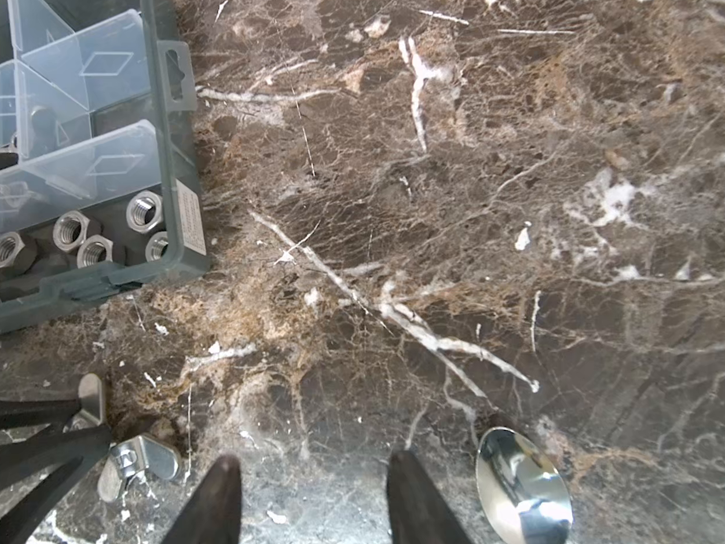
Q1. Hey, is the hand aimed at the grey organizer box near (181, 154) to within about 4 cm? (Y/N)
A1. N

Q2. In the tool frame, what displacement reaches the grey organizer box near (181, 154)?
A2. 7.0 cm to the left, 3.6 cm up, 15.1 cm forward

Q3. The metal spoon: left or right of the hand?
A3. right

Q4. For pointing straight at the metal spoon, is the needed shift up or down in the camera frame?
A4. down

